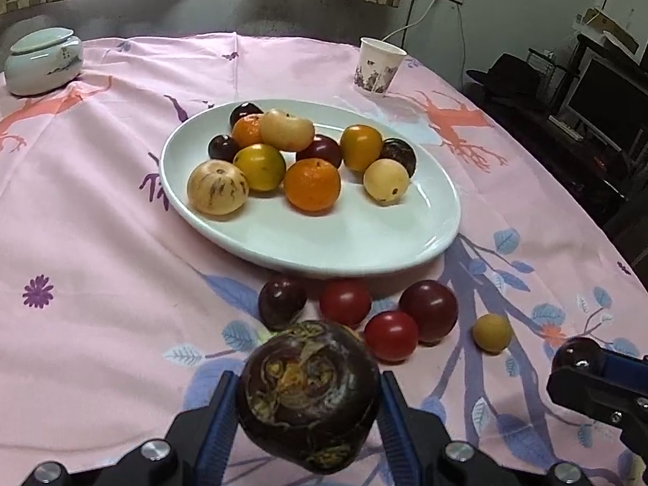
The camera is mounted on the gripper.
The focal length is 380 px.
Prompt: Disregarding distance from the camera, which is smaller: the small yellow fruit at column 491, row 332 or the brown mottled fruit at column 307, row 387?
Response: the small yellow fruit

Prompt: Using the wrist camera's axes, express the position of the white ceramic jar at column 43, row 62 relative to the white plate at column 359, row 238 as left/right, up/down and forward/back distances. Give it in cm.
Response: left by 42 cm, up by 28 cm and forward by 8 cm

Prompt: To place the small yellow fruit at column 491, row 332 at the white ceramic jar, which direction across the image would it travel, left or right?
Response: left

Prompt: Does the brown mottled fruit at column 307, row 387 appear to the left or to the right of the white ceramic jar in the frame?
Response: right

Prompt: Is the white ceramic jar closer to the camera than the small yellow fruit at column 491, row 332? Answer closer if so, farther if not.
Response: farther

